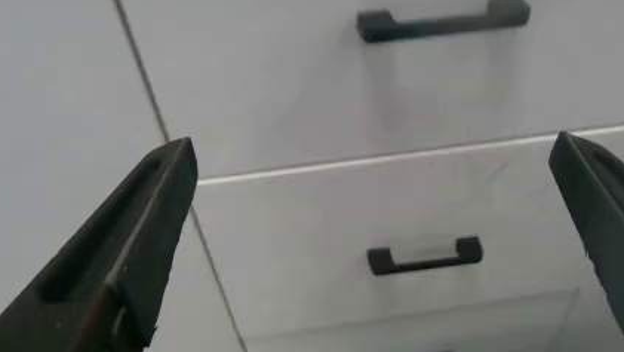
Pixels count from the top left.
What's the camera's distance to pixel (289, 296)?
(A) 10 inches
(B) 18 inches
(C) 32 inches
(B) 18 inches
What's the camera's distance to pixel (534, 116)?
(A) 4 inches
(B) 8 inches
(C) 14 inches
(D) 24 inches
(C) 14 inches
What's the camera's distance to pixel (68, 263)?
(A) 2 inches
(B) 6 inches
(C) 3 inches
(C) 3 inches
